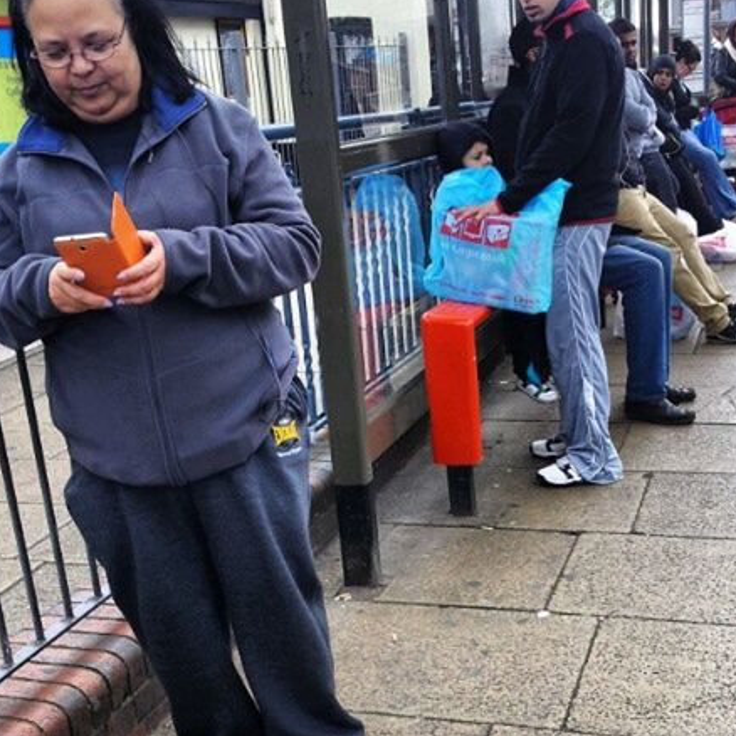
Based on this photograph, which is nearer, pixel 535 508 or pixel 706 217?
pixel 535 508

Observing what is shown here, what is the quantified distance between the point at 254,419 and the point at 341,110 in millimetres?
1841

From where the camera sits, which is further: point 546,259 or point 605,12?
point 605,12

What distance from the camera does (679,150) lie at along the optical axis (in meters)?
6.85

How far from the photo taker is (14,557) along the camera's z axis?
13.2ft

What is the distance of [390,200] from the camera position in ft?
13.4

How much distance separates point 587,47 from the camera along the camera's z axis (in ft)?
12.1

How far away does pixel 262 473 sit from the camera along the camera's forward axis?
2.17m

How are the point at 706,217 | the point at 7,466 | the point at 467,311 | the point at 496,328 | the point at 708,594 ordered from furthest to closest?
the point at 706,217 → the point at 496,328 → the point at 467,311 → the point at 708,594 → the point at 7,466

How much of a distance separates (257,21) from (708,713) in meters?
10.5

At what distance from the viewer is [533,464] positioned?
4392 millimetres

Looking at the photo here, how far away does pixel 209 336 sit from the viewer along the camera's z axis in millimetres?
2036

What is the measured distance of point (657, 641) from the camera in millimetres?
2951

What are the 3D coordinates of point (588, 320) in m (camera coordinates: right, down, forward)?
(0.84, -0.18, 4.00)

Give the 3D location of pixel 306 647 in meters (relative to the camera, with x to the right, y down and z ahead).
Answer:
(-0.13, 0.59, 2.26)

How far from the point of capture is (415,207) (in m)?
4.36

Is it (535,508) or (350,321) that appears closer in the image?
(350,321)

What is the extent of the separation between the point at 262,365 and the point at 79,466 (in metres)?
0.42

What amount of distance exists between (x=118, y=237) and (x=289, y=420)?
636 mm

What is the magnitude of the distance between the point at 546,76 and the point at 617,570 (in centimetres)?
174

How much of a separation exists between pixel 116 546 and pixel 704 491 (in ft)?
8.19

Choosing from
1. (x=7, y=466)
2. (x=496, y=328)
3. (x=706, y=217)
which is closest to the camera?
(x=7, y=466)

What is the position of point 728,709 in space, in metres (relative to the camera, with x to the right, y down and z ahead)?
(0.89, 0.85, 2.61)
